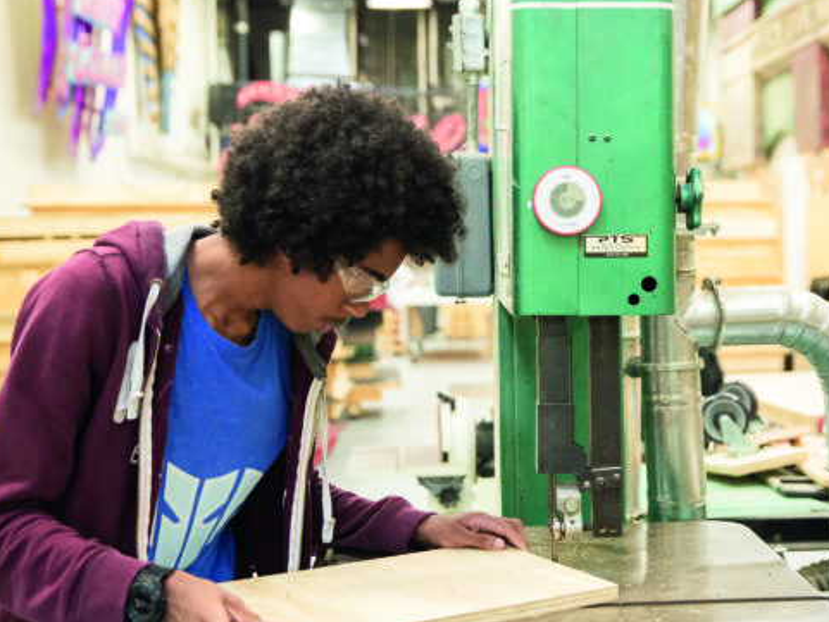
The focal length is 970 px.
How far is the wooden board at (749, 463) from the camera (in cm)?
237.9
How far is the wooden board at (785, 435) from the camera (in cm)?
257.8
